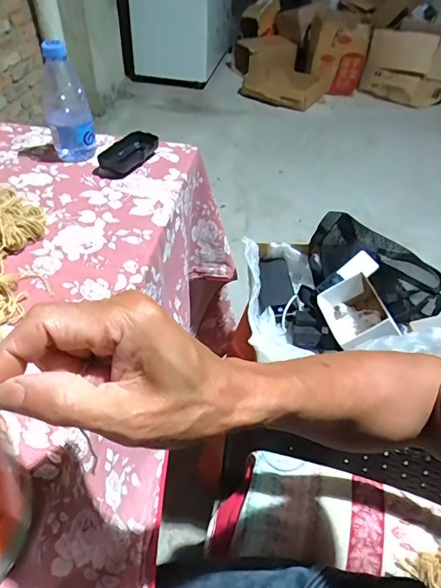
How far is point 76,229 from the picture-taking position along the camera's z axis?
1.776ft

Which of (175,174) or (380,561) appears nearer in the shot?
(380,561)

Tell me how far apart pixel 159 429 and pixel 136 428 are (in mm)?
13

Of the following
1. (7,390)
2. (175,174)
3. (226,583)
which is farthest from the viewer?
(175,174)

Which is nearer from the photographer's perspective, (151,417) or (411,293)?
(151,417)

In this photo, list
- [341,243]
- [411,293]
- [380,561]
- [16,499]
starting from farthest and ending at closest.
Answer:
[341,243], [411,293], [380,561], [16,499]

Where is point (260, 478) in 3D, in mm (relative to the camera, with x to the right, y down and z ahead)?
(58, 268, 608)

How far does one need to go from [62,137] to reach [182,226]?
22.4 cm

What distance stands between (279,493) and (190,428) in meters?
0.439

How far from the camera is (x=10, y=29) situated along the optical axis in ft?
6.536

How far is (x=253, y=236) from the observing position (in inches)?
73.95

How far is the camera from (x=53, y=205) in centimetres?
57.7

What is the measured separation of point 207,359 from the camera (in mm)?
231

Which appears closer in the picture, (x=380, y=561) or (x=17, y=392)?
(x=17, y=392)

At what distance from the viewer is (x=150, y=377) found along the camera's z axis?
205 mm

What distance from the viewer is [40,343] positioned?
0.645 feet

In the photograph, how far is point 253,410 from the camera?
0.808 ft

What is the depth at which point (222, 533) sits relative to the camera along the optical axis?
579 millimetres

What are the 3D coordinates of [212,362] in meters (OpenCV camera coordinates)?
(-0.004, 0.038, 0.233)

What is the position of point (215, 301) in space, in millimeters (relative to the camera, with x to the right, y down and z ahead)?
(-13, 18, 1006)

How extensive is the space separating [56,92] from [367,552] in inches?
30.04

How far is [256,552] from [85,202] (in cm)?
52.8

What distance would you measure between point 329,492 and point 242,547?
13.9 cm
